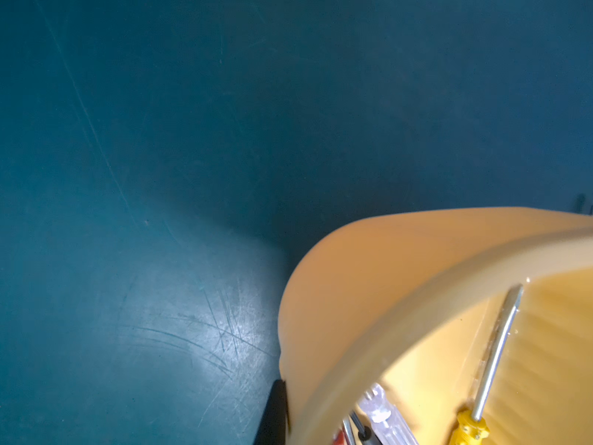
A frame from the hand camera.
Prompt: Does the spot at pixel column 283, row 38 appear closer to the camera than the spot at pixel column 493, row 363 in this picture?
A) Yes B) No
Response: A)

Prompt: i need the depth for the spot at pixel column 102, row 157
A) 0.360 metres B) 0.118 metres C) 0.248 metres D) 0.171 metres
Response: B)

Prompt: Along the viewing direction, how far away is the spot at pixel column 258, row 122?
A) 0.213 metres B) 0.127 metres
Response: B)

